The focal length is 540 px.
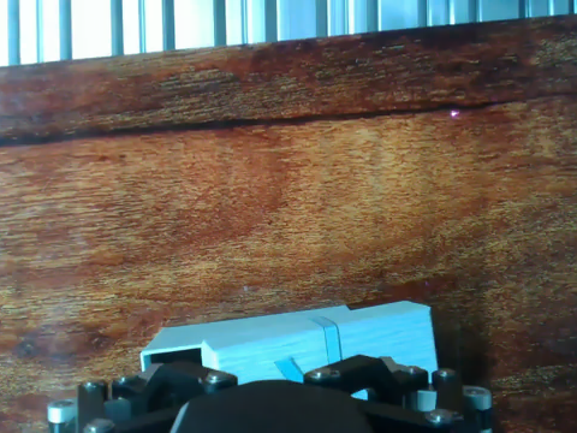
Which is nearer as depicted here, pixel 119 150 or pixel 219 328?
pixel 219 328

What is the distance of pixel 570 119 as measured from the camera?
0.433 meters

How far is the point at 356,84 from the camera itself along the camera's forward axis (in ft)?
1.398

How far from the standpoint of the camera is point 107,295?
41.9cm

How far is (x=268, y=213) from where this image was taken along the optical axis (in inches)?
16.72

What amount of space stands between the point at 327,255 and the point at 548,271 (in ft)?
0.573

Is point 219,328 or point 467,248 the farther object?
point 467,248

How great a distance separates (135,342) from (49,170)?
0.148 m

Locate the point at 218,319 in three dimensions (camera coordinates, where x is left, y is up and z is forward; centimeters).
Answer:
(5.5, -8.0, 42.4)

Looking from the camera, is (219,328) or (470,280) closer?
(219,328)

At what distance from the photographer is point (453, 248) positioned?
0.430 m

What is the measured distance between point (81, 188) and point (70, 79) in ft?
0.276

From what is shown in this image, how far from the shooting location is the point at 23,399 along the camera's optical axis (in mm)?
417

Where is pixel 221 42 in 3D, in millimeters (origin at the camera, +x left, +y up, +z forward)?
(52, 136, 425)

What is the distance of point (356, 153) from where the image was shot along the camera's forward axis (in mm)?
428

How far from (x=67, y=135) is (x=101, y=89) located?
0.044 meters

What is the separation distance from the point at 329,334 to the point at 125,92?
9.51 inches

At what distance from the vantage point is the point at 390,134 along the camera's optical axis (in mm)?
428

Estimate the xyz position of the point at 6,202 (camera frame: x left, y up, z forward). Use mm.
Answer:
(217, 11, 416)

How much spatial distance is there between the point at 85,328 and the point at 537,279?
35.5cm

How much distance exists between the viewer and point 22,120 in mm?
416
